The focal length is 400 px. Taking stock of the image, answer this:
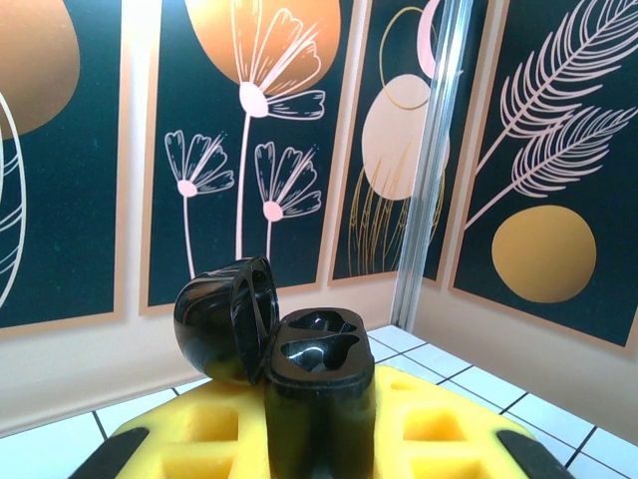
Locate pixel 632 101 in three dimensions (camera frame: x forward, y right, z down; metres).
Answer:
(0.608, 0.491, -0.218)

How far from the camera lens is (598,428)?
58.7cm

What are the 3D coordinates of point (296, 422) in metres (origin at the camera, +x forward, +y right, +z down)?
(0.063, -0.003, 0.029)

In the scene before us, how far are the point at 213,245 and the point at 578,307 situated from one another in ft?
2.035

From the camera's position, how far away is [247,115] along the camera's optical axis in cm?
56.9

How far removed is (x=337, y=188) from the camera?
72.1 cm

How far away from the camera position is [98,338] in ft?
1.653

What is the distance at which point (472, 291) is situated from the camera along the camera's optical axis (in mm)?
818

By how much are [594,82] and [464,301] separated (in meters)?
0.456

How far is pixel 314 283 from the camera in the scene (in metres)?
0.739

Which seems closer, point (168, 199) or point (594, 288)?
point (168, 199)

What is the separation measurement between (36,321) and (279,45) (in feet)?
1.586

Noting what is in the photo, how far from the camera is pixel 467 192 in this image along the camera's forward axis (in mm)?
817

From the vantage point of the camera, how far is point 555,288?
2.296 feet

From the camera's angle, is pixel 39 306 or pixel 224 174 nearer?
pixel 39 306

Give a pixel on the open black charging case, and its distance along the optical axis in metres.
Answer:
(317, 379), 0.063 metres

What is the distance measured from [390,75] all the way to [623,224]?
46.8 centimetres
